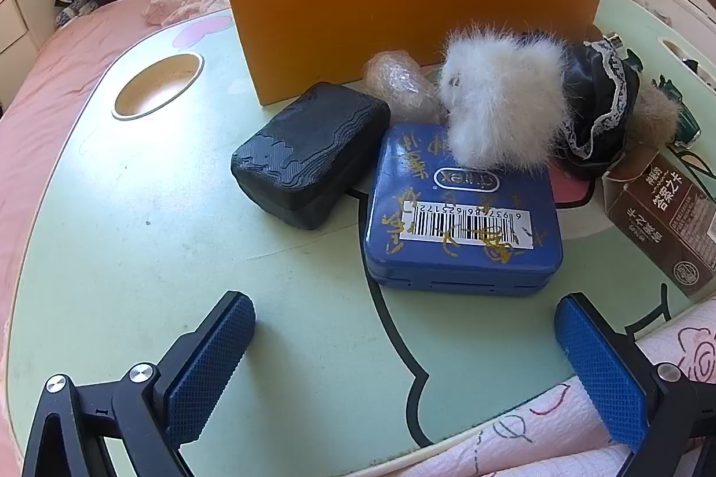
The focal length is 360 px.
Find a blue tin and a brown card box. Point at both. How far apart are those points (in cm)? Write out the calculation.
Blue tin: at (448, 228), depth: about 10.9 cm
Brown card box: at (654, 202), depth: about 11.7 cm
Gap in the image plane: about 8.6 cm
Depth gap = 11.7 - 10.9 = 0.8 cm
Total distance = sqrt(gap in the image plane^2 + depth gap^2) = sqrt(8.6^2 + 0.8^2) = 8.6 cm
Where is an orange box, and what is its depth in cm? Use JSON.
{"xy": [316, 1], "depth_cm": 15.2}
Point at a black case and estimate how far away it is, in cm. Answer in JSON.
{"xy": [319, 145], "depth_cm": 12.4}
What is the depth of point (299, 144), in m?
0.125
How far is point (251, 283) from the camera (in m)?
0.121
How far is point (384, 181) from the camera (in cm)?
12.0
